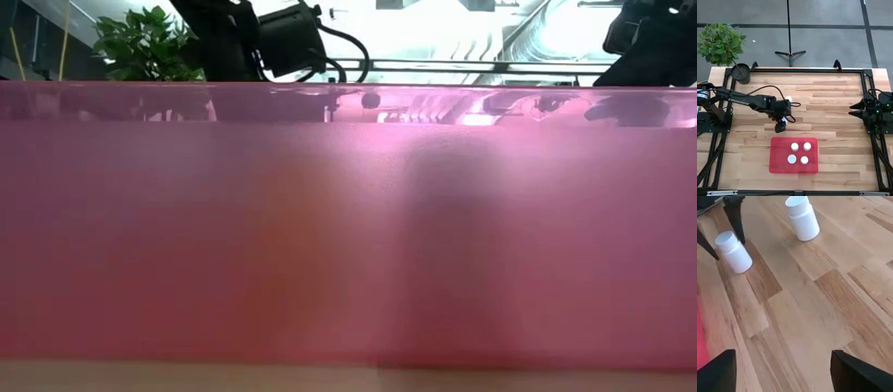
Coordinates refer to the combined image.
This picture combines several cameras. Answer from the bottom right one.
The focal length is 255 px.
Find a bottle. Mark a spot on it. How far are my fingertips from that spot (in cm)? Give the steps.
Where the fingertips would meet: pixel (786, 359), depth ≈ 10.9 cm
Bottle: pixel (734, 251), depth ≈ 43.3 cm
Ahead = object depth - fingertip depth = 43.3 - 10.9 = 32.4 cm
Right of the fingertips ≈ -5.7 cm
Down from the fingertips ≈ -12.7 cm
Distance = √(ahead² + right² + down²) = √(32.4² + (-5.7)² + (-12.7)²) = 35.3 cm
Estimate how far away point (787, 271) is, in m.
0.42
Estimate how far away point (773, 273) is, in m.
0.43
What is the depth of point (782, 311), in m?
0.37
